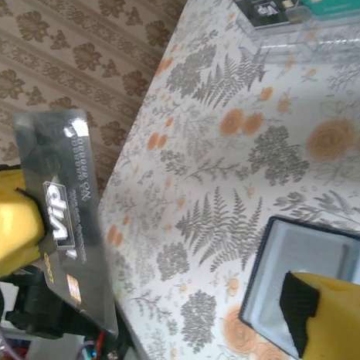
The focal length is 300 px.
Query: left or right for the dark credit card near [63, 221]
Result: left
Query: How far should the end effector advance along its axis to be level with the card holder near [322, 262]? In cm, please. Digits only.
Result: 10.8
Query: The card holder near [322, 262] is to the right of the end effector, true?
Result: yes
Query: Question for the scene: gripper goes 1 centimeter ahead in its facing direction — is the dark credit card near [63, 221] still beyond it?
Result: yes
